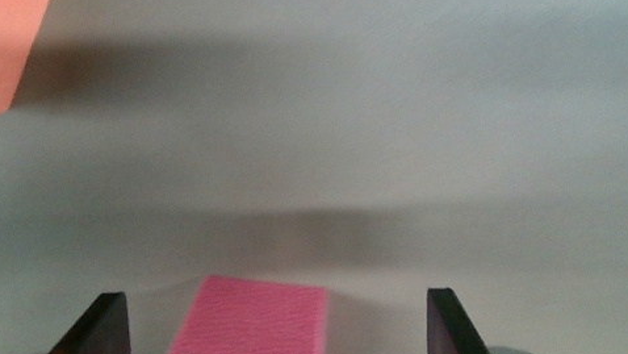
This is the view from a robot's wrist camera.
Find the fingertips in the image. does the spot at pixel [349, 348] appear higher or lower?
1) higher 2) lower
2
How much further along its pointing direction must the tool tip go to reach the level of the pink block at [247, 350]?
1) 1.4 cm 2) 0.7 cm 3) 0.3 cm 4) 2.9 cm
4
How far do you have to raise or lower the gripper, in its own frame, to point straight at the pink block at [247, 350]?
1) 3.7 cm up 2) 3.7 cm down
2
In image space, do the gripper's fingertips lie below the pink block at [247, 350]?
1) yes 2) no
2
